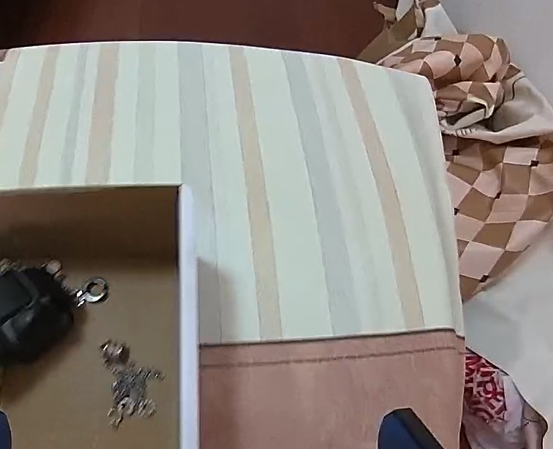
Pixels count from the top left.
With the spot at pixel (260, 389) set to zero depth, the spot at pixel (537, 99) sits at 0.455 m.
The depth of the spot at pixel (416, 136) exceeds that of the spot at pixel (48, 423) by 0.134 m.
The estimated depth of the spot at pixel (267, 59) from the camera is 0.331 m.
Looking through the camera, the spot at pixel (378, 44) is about 0.781 m away.
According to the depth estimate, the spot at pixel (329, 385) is 0.227 m from the camera.
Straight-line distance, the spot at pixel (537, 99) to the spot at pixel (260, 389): 0.724 m.
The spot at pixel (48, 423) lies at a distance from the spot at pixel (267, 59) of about 0.288 m.
